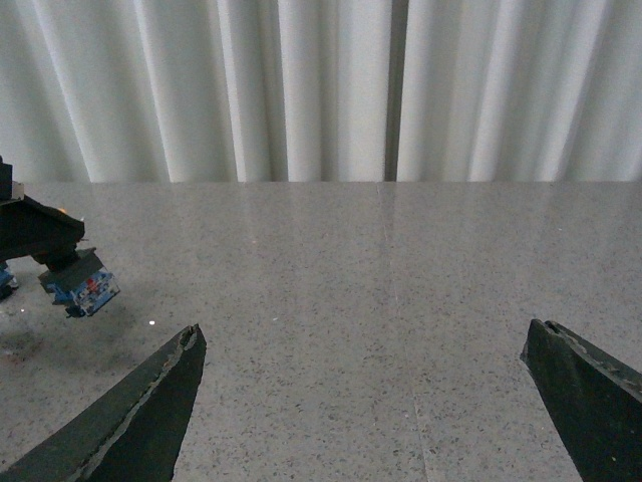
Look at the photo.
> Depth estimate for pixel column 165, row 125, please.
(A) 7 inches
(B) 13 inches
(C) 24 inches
(C) 24 inches
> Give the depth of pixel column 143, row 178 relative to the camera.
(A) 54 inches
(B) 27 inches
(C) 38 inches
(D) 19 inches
(B) 27 inches
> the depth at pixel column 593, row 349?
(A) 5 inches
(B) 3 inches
(B) 3 inches
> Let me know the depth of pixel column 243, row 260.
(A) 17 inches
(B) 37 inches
(A) 17 inches
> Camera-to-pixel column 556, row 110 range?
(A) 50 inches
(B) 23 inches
(B) 23 inches
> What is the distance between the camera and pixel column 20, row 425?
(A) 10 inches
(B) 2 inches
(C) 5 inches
(A) 10 inches
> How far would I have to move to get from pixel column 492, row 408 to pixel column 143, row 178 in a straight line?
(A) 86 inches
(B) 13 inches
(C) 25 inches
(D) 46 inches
(C) 25 inches
